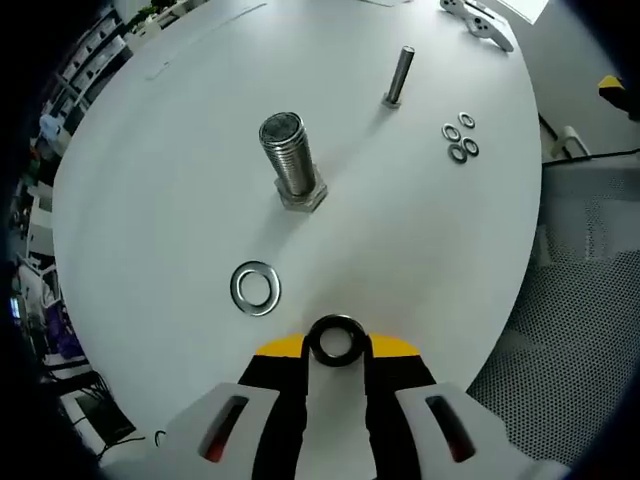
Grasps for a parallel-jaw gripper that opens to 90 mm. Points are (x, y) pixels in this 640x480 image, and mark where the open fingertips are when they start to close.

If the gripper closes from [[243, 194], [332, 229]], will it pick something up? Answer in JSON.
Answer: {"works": false, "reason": "slips"}

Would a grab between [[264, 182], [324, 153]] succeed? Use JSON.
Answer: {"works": true}

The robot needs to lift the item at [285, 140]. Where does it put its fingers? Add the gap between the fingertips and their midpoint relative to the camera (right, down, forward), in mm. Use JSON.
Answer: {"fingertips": [[257, 159], [334, 168]], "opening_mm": 42, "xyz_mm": [-20, -41, 102]}

